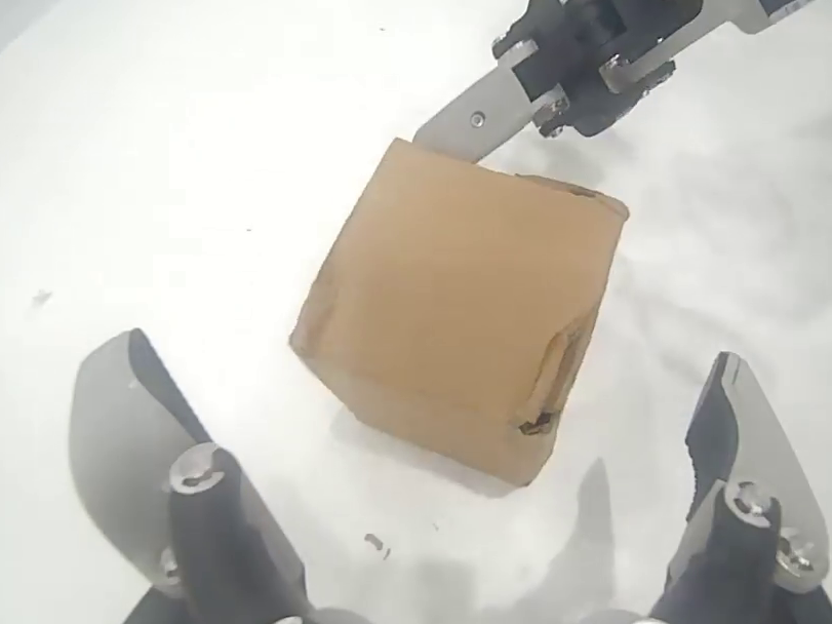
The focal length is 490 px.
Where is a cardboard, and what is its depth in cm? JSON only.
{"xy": [449, 312], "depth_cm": 14.0}
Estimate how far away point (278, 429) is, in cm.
21.1
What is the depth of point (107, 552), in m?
0.191
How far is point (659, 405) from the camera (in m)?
0.213
